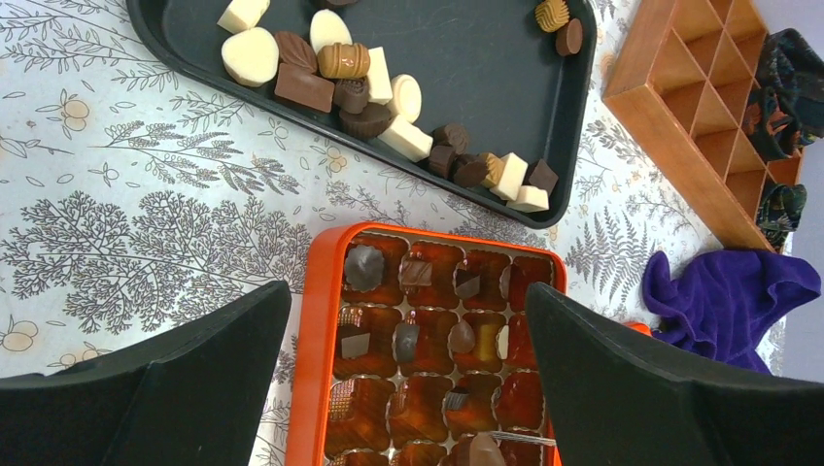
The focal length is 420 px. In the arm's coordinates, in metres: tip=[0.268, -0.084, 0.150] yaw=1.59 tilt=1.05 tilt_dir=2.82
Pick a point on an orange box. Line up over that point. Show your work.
Orange box: pixel (327, 251)
Going straight down, the gripper lands at: (321, 282)
Offset right in the picture ≈ 0.005 m
Offset up in the picture ≈ 0.018 m
Picture right, in the arm's axes = (cos(yaw), sin(yaw)) = (cos(1.59), sin(1.59)) = (-0.019, 1.000)
Picture up, in the arm's axes = (-sin(yaw), cos(yaw)) = (-1.000, -0.019)
Move = offset right × picture right + offset up × picture up = 0.005 × (-0.019, 1.000) + 0.018 × (-1.000, -0.019) = (-0.018, 0.005) m
Target = tip + move = (0.268, -0.084) + (-0.018, 0.005) = (0.250, -0.079) m
Length of the move = √((-0.018)² + 0.005²) = 0.019 m
Lined up already (within 0.02 m)? 0.019 < 0.02, so yes
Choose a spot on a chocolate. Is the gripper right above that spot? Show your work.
Chocolate: pixel (301, 87)
Going straight down, the gripper lands at: (321, 282)
Offset right in the picture ≈ -0.008 m
Offset up in the picture ≈ 0.121 m
Picture right, in the arm's axes = (cos(yaw), sin(yaw)) = (cos(1.59), sin(1.59)) = (-0.019, 1.000)
Picture up, in the arm's axes = (-sin(yaw), cos(yaw)) = (-1.000, -0.019)
Move = offset right × picture right + offset up × picture up = -0.008 × (-0.019, 1.000) + 0.121 × (-1.000, -0.019) = (-0.121, -0.010) m
Target = tip + move = (0.268, -0.084) + (-0.121, -0.010) = (0.147, -0.094) m
Length of the move = √((-0.121)² + (-0.010)²) = 0.121 m
Lined up (within 0.02 m)? 0.121 ≥ 0.02, so no
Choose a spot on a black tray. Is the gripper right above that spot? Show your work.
Black tray: pixel (501, 87)
Going straight down, the gripper lands at: (321, 282)
Offset right in the picture ≈ 0.172 m
Offset up in the picture ≈ 0.170 m
Picture right, in the arm's axes = (cos(yaw), sin(yaw)) = (cos(1.59), sin(1.59)) = (-0.019, 1.000)
Picture up, in the arm's axes = (-sin(yaw), cos(yaw)) = (-1.000, -0.019)
Move = offset right × picture right + offset up × picture up = 0.172 × (-0.019, 1.000) + 0.170 × (-1.000, -0.019) = (-0.173, 0.169) m
Target = tip + move = (0.268, -0.084) + (-0.173, 0.169) = (0.095, 0.085) m
Length of the move = √((-0.173)² + 0.169²) = 0.242 m
Lined up (within 0.02 m)? 0.242 ≥ 0.02, so no
